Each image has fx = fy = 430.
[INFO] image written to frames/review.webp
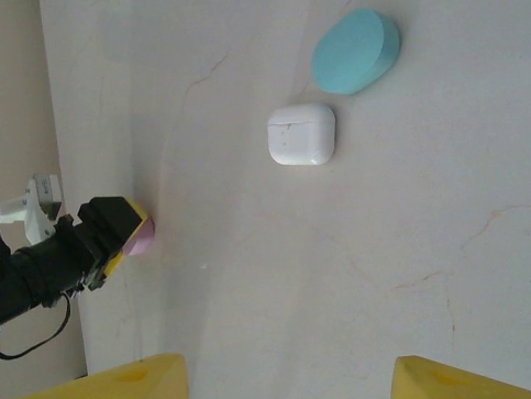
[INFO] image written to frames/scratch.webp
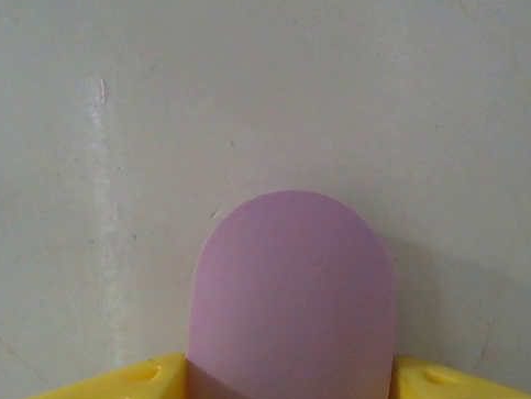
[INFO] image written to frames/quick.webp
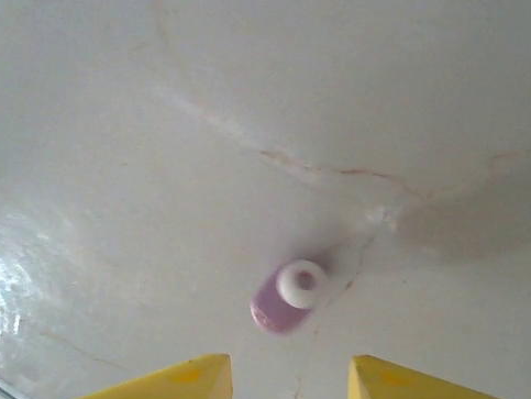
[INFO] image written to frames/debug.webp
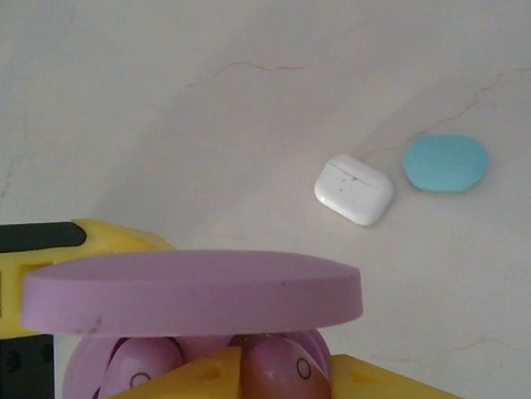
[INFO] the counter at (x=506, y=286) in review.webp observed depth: 23.4 cm
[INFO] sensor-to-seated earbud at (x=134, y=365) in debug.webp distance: 8.4 cm
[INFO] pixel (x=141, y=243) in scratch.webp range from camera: 11.2 cm
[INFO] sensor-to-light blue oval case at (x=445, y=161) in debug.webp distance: 31.2 cm
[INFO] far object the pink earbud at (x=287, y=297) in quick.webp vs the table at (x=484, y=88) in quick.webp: the pink earbud
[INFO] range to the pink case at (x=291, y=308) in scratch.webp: 8.3 cm
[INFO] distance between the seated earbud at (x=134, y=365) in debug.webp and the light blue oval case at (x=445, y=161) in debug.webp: 28.4 cm
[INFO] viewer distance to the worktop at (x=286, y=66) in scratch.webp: 11.1 cm
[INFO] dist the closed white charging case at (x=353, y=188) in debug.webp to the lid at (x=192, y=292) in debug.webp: 28.5 cm
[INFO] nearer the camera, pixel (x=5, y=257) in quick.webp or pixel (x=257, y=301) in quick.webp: pixel (x=257, y=301) in quick.webp
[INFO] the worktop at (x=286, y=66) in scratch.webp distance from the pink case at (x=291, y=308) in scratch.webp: 6.2 cm
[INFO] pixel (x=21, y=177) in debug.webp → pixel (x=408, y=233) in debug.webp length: 40.8 cm
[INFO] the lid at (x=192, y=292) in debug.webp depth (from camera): 6.1 cm
